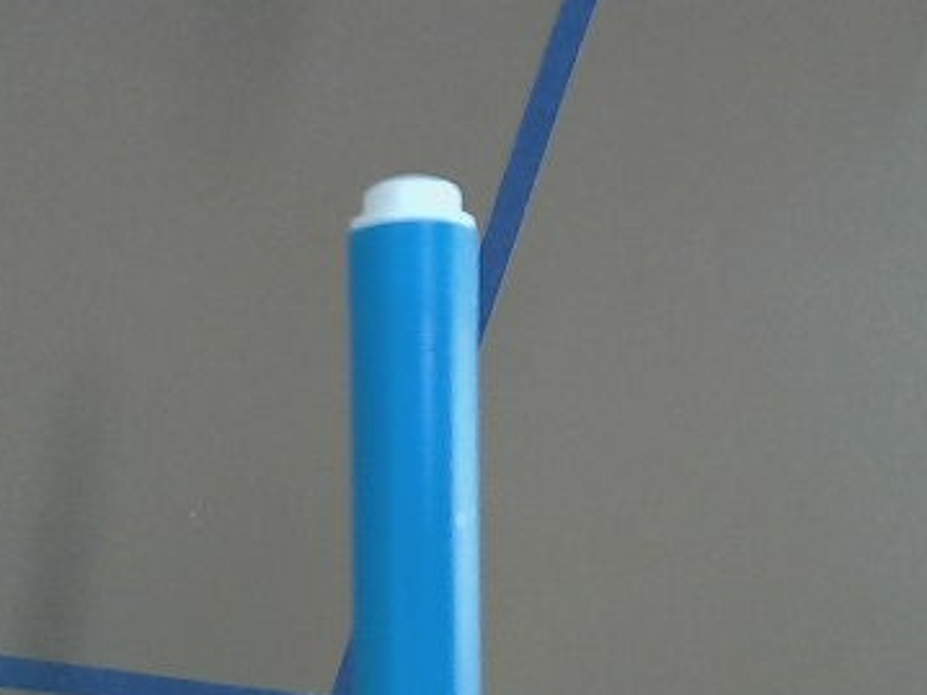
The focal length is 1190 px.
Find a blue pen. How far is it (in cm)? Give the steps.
Position in the image: (411, 246)
Opposite edges: (355, 615), (479, 614)
Size in the image = sqrt((479 - 355)^2 + (615 - 614)^2) = 124 px
Actual size ≈ 1.4 cm
Depth = focal length * actual size / size in the image = 1190 * 1.4 / 124 = 13.4 cm
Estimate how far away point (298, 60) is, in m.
0.308
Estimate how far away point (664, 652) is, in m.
0.405
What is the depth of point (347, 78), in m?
0.313
